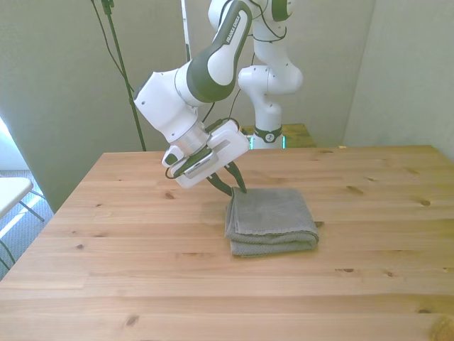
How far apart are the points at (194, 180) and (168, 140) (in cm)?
12.7
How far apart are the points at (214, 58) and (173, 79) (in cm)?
11.6
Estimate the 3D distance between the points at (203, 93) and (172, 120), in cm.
8.9
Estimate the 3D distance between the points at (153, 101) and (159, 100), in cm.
1.3
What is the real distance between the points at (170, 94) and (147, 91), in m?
0.047
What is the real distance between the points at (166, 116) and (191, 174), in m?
0.165
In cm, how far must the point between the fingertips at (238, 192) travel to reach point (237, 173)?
6.2
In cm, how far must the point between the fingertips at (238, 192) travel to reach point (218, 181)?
6.7
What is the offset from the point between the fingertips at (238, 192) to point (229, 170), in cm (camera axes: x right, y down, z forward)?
-2.4, -5.7, -5.0
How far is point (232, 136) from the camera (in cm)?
61.6
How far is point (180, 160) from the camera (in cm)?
64.4
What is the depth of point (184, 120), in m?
0.588
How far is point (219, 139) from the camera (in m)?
0.621
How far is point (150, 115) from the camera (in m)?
0.571
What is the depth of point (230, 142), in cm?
62.5
